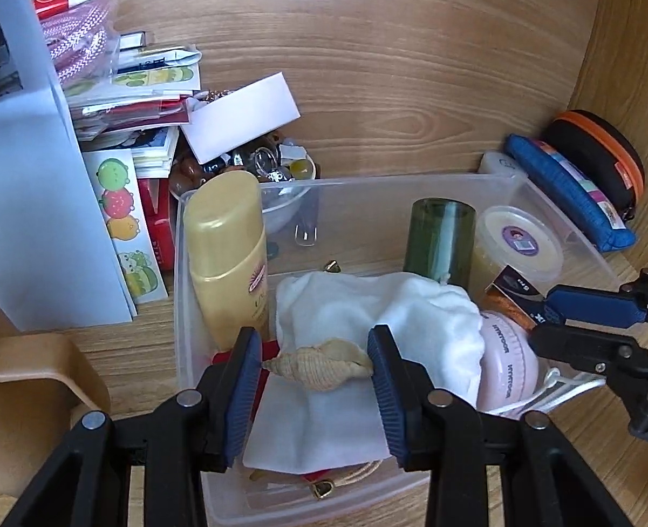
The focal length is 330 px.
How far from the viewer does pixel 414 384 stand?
3.39 inches

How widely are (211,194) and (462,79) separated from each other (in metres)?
0.310

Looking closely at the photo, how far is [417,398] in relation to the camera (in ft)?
0.263

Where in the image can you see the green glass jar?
(438, 243)

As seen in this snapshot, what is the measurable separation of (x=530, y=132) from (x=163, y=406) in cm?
50.1

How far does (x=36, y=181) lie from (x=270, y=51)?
0.196m

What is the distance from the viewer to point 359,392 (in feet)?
0.380

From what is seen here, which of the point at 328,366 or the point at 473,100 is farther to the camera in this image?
the point at 473,100

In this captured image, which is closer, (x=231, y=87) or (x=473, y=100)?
(x=231, y=87)

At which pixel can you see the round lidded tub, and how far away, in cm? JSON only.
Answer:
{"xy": [519, 241], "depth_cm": 18.8}

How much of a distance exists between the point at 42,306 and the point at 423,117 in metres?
0.375

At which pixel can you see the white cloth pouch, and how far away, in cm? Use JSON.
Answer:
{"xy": [371, 303], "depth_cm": 13.2}

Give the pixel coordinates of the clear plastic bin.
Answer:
[186,292]

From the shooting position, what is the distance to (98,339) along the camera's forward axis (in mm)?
174

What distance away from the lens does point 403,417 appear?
0.075 meters

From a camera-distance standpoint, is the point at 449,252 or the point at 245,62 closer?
the point at 449,252

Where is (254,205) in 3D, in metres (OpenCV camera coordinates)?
(-0.026, -0.021, 0.120)

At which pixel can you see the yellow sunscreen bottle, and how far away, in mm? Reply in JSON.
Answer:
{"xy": [231, 259], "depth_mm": 121}

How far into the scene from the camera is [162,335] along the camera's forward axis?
187 millimetres

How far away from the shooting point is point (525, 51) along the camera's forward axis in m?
0.279

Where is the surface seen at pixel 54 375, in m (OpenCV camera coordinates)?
(-0.087, 0.037, 0.077)

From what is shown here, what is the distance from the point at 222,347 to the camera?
0.156 meters
